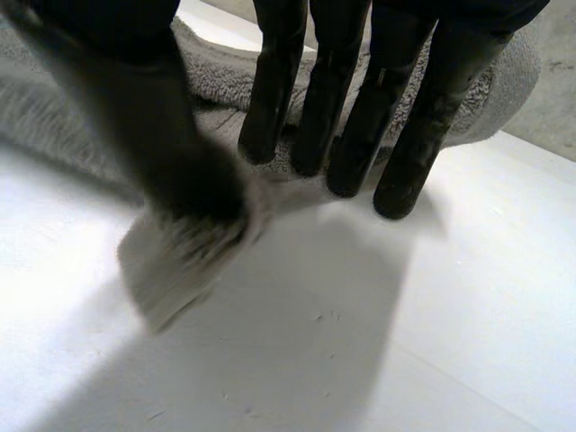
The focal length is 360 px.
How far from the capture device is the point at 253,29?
63.2 centimetres

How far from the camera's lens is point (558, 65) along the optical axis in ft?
1.625

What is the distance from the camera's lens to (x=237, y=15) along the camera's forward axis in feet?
2.197

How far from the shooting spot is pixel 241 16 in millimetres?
667
